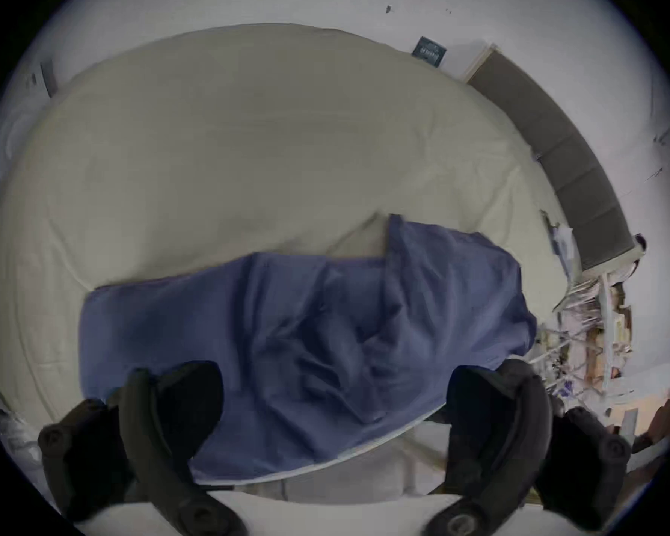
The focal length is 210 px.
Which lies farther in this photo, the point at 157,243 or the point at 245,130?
the point at 245,130

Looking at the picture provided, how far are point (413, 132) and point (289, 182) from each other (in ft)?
0.739

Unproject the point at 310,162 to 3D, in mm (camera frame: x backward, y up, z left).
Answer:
(-180, 97, 23)

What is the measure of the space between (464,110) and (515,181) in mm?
245

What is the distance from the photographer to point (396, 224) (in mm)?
191

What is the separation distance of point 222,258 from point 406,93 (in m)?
0.442

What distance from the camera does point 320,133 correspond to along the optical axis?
196 mm

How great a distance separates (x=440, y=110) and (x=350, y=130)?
318 millimetres

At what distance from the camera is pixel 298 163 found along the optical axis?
17.6 centimetres

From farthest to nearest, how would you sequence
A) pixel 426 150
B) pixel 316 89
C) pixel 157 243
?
pixel 426 150, pixel 316 89, pixel 157 243

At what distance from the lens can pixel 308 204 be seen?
0.168 m

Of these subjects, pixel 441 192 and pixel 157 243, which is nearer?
pixel 157 243

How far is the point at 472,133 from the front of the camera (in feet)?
1.227

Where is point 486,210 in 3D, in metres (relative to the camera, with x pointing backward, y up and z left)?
(-0.287, 0.096, -0.251)

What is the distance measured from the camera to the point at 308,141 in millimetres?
187

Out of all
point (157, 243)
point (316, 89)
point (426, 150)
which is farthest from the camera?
point (426, 150)

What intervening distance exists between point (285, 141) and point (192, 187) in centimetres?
9.5

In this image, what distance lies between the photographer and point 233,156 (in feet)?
0.513

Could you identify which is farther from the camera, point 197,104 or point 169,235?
point 197,104

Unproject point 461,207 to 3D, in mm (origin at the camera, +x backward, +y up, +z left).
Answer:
(-255, 84, -174)

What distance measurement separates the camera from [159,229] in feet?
0.400

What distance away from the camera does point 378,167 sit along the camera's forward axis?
0.686ft

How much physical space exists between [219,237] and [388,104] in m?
0.317
